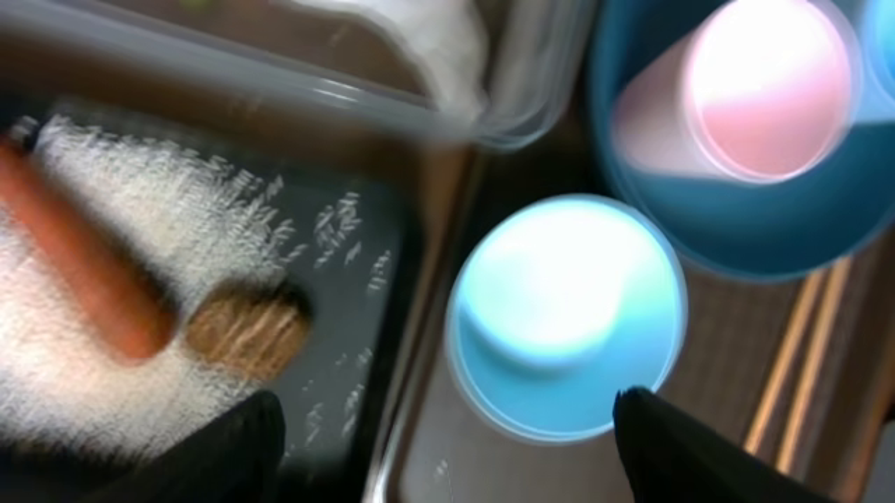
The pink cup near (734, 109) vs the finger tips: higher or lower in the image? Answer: higher
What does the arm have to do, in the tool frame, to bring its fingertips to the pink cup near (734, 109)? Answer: 12.5 cm to the right, then 4.2 cm up, then 13.4 cm forward
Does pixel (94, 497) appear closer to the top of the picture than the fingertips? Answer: no
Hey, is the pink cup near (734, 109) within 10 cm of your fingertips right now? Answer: no
